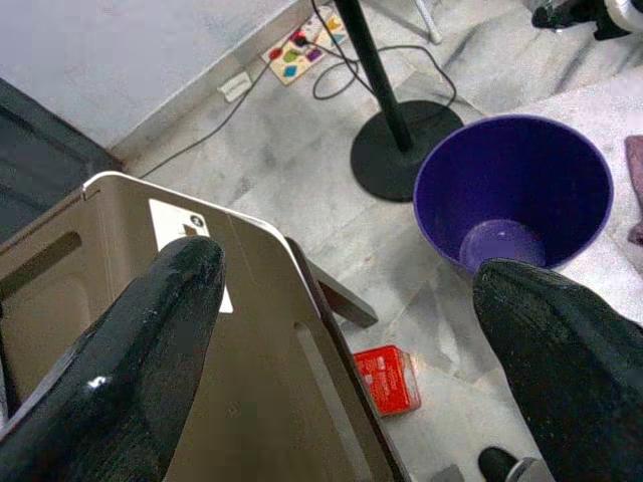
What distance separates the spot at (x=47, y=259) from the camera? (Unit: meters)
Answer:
0.30
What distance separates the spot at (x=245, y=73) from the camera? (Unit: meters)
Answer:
1.33
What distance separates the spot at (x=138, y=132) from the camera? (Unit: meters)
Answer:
1.34
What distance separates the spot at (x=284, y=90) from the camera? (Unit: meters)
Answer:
1.24
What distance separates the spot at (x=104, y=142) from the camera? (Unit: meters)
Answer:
1.34
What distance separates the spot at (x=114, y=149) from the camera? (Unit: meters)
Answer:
1.35
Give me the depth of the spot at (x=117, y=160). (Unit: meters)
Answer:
1.36
